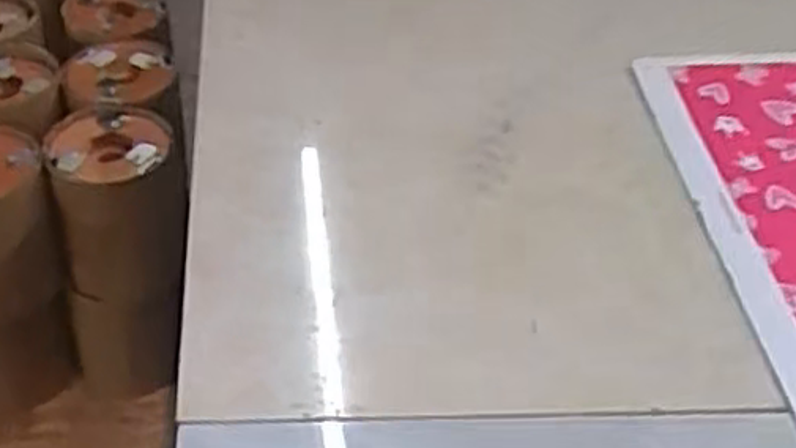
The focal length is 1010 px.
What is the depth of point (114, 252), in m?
0.68
